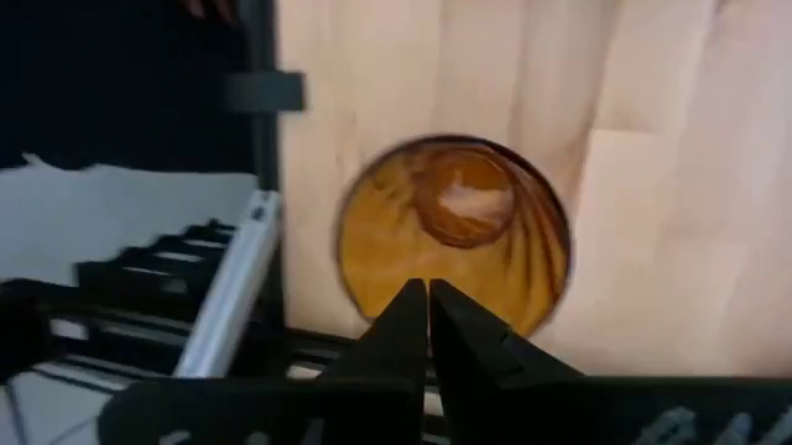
1. I need to center on the cup at (454,235). Shift left or right?
right
2. I'd like the distance from the camera to the cup at (454,235). Report lengths in inches. Digits only.
10.1
